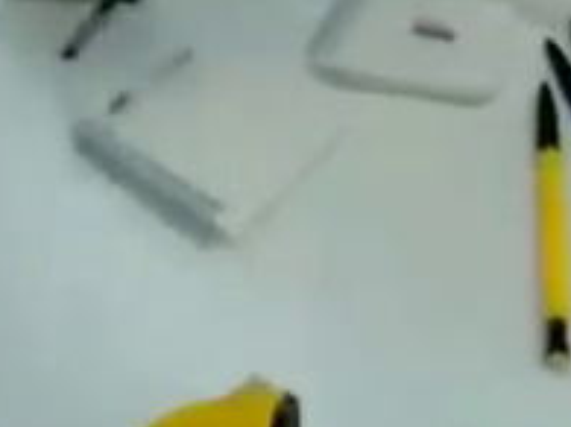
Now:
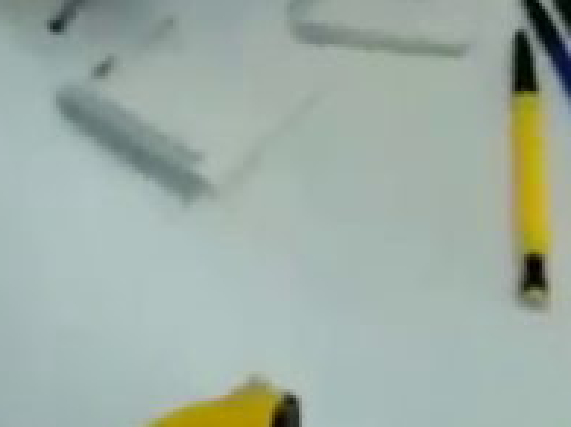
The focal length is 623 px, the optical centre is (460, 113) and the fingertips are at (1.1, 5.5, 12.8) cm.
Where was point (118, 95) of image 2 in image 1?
[135, 133]
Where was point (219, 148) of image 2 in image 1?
[237, 197]
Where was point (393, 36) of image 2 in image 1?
[416, 83]
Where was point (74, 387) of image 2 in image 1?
[85, 426]
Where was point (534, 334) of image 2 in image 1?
[552, 392]
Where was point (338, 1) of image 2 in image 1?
[359, 43]
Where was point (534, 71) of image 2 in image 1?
[557, 127]
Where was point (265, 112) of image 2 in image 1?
[284, 159]
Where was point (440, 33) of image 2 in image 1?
[463, 82]
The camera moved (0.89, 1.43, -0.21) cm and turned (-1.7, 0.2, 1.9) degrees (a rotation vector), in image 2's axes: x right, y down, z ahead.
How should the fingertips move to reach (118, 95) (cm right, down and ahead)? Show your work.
Same point in image 1: (135, 133)
Lens distortion: too large to triangulate
Estimated depth ≈ 24.8 cm
Right of the camera ≈ -15.2 cm
Down from the camera ≈ -0.8 cm
From the fingertips = (right, down, depth) − fingertips = (-15.2, -0.8, 24.8) − (1.1, 5.5, 12.8) = (-16.3, -6.3, 12.0) cm
Between the fingers? no
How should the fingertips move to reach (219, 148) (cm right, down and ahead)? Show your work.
Same point in image 1: (237, 197)
Lens distortion: large, but it mostly cancels out here
Corrected for the turn = (237, 197) rotated by (1.7, -0.2, -1.9) degrees = (238, 186)
Shift in y = 186 − 148 = 38 px
Pixels from centre = 186 − 113 = 73 px
Depth = (focal length × move down − pixels from centre × move ahead) / shift = (623 × 1.43 − 73 × (-0.21)) / 38 = (890.89 − (-15.33)) / 38 = 906.22 / 38 = 23.8 cm
Right of the camera ≈ -9.7 cm
Down from the camera ≈ 1.4 cm
From the fingertips = (right, down, depth) − fingertips = (-9.7, 1.4, 23.8) − (1.1, 5.5, 12.8) = (-10.8, -4.1, 11.0) cm
Between the fingers? no
